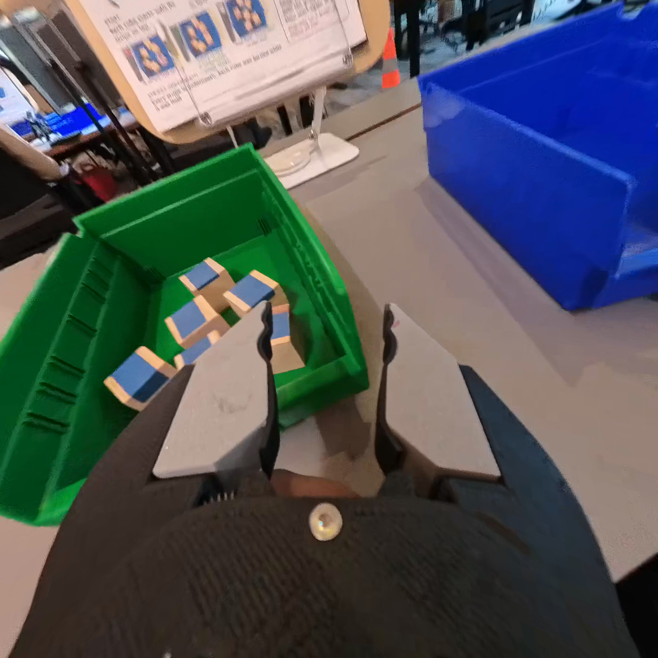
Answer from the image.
Question: What's the camera depth reading for the blue bin near column 534, row 178? Measure in inches.
Answer: 7.3 inches

Question: Of the green bin near column 107, row 284 and the grey table near column 445, row 320, which sits deeper in the scene?
Answer: The green bin

Question: distance camera the spot at column 117, row 594
Measure in inches.
Answer: 1.6 inches

